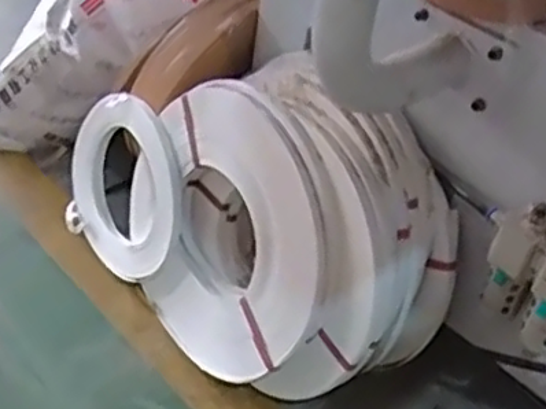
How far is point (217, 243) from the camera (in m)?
1.11
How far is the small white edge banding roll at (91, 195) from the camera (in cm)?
132.9
